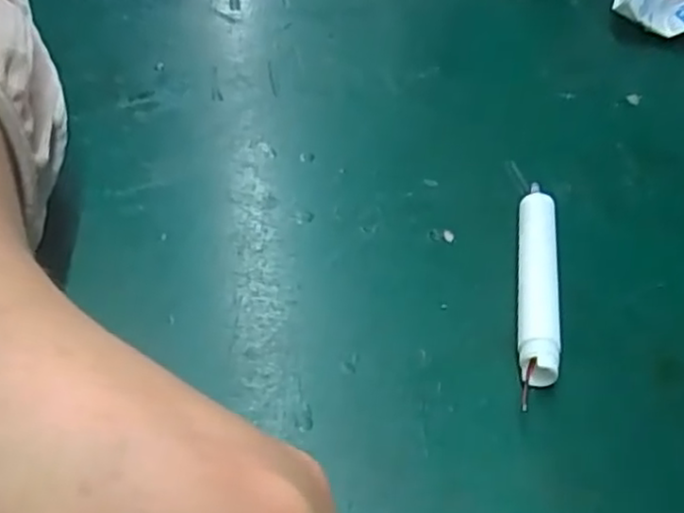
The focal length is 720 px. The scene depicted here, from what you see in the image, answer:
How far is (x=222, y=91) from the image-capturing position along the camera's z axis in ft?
1.06

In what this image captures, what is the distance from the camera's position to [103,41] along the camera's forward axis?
34.7cm

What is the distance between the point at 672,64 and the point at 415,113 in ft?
0.47

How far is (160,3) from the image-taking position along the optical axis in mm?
377

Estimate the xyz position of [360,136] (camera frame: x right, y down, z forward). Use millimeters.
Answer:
(8, -49, 302)

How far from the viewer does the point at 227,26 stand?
1.197ft

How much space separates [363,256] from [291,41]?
14.8 cm

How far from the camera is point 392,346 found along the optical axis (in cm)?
22.3

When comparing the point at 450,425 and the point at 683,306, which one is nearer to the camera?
the point at 450,425

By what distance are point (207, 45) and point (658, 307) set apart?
234mm

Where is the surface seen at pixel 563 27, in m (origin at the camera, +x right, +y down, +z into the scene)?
(0.117, -0.119, 0.381)

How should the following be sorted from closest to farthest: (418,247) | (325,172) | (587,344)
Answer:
(587,344)
(418,247)
(325,172)

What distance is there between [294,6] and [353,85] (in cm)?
8.0

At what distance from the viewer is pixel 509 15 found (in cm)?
38.9

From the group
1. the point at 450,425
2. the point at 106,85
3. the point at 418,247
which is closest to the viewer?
the point at 450,425

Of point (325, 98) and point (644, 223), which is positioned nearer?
point (644, 223)

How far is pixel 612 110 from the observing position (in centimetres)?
32.3

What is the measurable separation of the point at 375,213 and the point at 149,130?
10.2cm

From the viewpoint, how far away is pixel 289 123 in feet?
1.00

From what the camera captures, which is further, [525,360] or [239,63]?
[239,63]

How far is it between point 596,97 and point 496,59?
2.05 inches

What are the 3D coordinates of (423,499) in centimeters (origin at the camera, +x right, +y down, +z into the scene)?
(2.2, 6.5, 18.6)

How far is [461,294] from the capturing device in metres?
0.24
